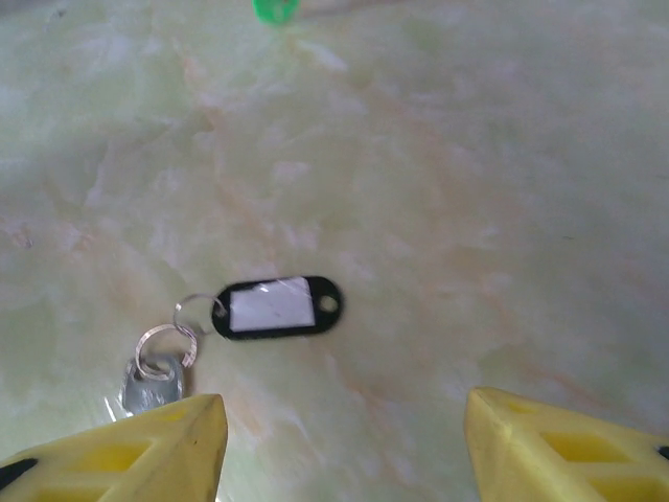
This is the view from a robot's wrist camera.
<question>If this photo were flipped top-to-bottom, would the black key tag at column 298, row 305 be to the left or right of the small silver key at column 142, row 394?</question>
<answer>Right</answer>
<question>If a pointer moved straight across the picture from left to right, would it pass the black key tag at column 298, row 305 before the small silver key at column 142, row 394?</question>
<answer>No</answer>
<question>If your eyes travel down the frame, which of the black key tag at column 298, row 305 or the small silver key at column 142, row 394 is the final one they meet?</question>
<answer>The small silver key</answer>
